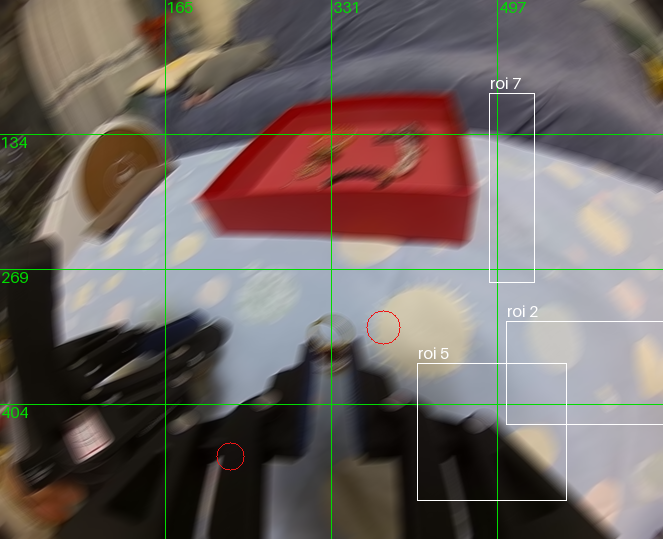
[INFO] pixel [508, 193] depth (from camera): 22 cm
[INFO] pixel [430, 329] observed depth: 16 cm
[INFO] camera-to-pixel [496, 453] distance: 5 cm
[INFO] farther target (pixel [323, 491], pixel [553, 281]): pixel [553, 281]
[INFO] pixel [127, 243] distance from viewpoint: 34 cm
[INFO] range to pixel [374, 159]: 30 cm
